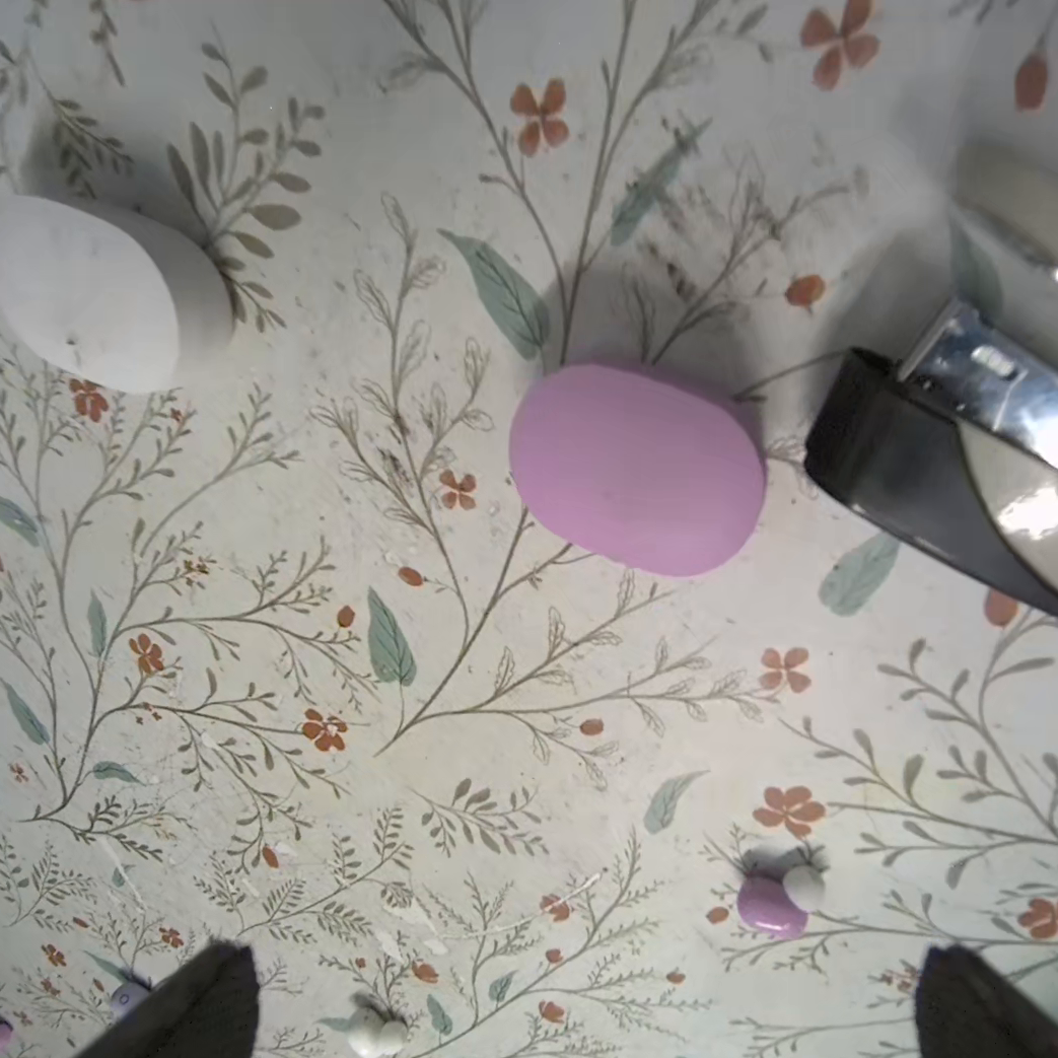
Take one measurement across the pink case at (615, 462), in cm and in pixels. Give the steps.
Actual size ≈ 5.9 cm
Edge pixels: (512, 428), (761, 511)
Size in the image = √((761 − 512)² + (511 − 428)²) = 262 px
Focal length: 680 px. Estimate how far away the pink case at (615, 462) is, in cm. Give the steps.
Depth = focal length × actual size / size in the image = 680 × 5.9 / 262 = 15.3 cm
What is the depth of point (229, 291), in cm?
18.8
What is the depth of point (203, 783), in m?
0.281
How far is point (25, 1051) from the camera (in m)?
0.448
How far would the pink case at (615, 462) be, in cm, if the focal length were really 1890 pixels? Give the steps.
Depth = focal length × actual size / size in the image = 1890 × 5.9 / 262 = 42.6 cm
